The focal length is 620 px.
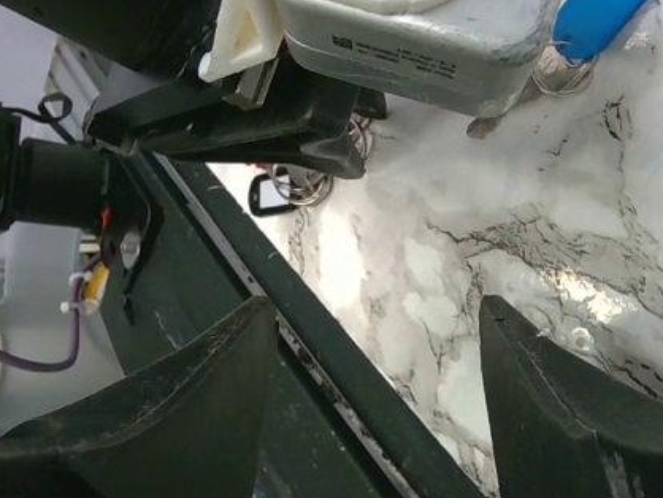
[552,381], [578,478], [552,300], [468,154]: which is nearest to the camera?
[578,478]

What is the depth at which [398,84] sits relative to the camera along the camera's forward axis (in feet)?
0.395

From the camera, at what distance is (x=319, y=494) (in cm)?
27.0

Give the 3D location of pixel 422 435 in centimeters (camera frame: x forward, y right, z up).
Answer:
(22.7, 3.4, -6.8)

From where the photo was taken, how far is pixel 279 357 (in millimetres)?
304

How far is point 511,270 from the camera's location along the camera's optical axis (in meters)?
0.198

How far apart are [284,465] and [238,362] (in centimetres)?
18.9

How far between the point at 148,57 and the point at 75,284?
0.440 meters

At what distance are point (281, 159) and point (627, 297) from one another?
12.9 cm

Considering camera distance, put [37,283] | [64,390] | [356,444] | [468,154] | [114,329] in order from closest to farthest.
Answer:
[468,154] → [356,444] → [114,329] → [64,390] → [37,283]

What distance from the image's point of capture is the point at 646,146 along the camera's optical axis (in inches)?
6.47

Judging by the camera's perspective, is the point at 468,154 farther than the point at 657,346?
Yes

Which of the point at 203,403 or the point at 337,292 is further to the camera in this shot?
the point at 337,292

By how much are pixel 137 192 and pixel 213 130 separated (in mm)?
296

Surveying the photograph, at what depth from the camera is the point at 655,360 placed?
158mm

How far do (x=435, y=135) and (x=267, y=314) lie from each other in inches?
4.68

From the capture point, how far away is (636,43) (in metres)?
0.169

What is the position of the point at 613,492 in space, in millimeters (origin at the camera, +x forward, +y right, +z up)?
(55, 26, -22)

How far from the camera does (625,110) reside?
0.170 metres

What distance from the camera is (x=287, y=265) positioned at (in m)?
0.307

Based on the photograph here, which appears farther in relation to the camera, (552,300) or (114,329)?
(114,329)

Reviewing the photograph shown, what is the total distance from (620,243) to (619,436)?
0.119m

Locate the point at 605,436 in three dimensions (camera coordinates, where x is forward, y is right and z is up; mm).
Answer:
(64, 29, -20)
